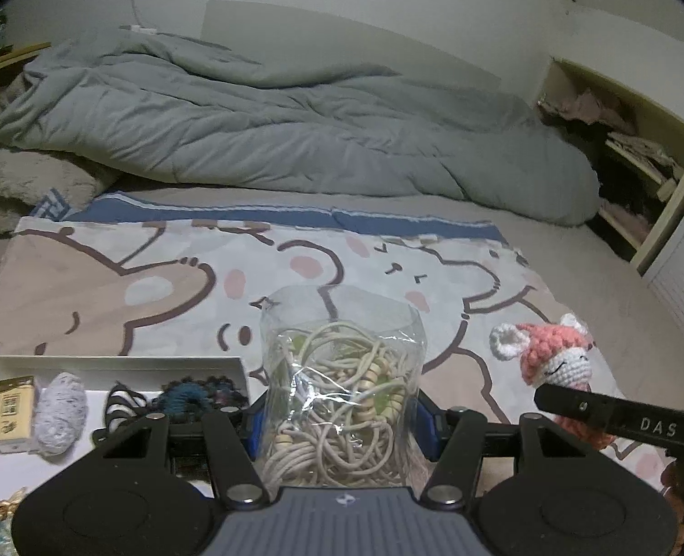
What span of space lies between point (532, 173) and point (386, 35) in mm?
678

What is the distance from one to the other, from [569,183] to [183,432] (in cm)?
126.4

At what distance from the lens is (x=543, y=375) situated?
0.651 ft

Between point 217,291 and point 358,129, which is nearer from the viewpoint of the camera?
point 217,291

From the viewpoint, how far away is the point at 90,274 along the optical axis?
0.37 meters

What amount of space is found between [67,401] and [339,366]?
26.1 cm

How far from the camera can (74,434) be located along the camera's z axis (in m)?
0.20

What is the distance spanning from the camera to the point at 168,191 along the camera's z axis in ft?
1.92

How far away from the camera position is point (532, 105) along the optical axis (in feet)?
4.16

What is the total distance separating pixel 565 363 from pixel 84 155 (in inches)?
28.97

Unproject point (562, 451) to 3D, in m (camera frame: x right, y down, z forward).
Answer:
(0.059, 0.044, 0.068)

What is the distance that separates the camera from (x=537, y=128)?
108.8 centimetres

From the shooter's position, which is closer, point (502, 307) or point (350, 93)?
point (502, 307)

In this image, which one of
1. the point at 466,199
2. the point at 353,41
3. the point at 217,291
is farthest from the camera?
the point at 353,41

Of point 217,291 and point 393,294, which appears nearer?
point 217,291

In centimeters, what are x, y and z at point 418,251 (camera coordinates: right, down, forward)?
(13.1, -4.8, 57.7)

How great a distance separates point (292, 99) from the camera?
80.9 cm

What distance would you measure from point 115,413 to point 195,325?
163 millimetres

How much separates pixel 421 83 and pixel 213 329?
1.00 meters

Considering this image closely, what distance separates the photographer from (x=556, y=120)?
117.9 centimetres

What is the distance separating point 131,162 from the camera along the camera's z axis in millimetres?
513

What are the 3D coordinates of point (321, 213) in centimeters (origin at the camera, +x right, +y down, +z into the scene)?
(-3.7, -11.7, 61.1)

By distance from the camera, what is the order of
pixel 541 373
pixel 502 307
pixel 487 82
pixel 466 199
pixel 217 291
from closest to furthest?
pixel 541 373 < pixel 217 291 < pixel 502 307 < pixel 466 199 < pixel 487 82
